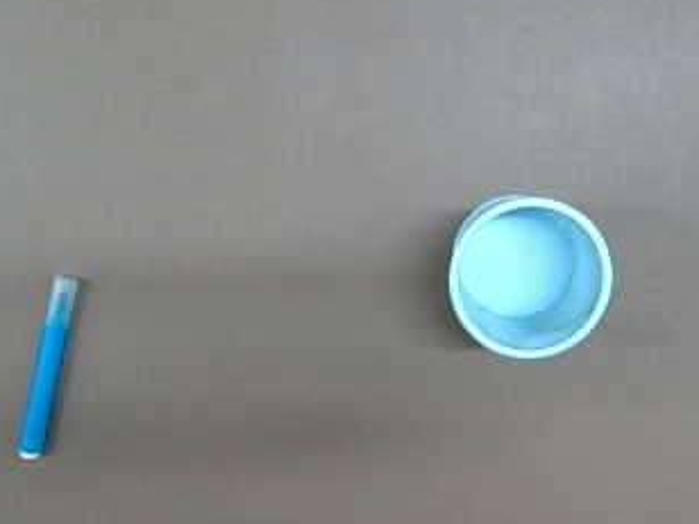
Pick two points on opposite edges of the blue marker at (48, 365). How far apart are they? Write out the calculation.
Actual size: about 13.1 cm
Edges: (29, 460), (67, 277)
Size in pixels = sqrt((67 - 29)^2 + (460 - 277)^2) = 187 px
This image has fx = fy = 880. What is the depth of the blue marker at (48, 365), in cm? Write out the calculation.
Depth = focal length * actual size / size in pixels = 880 * 13.1 / 187 = 61.6 cm
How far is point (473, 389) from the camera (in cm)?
59.7
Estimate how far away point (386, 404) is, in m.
0.602
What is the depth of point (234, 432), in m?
0.611
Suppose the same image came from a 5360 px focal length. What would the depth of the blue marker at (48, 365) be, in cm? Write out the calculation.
Depth = focal length * actual size / size in pixels = 5360 * 13.1 / 187 = 375.5 cm
